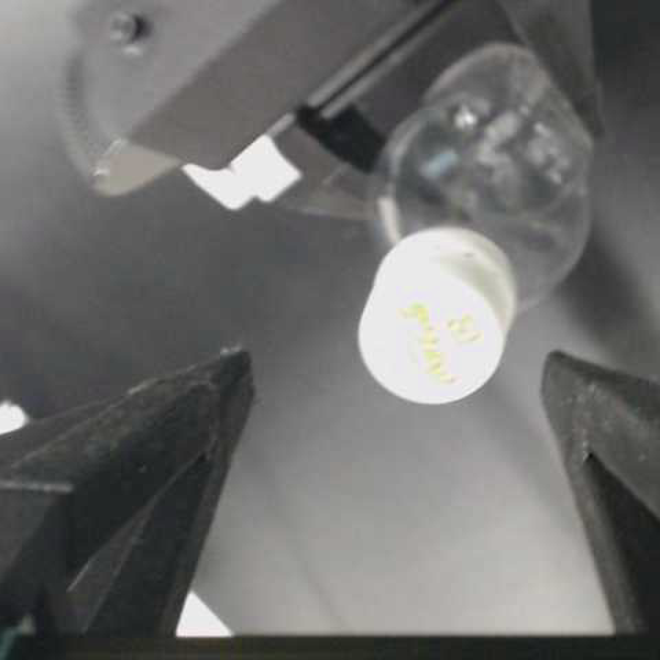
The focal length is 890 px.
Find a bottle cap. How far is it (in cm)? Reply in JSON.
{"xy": [443, 299], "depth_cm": 18.8}
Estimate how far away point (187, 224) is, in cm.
42.9
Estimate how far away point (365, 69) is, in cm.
27.5
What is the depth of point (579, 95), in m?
0.30
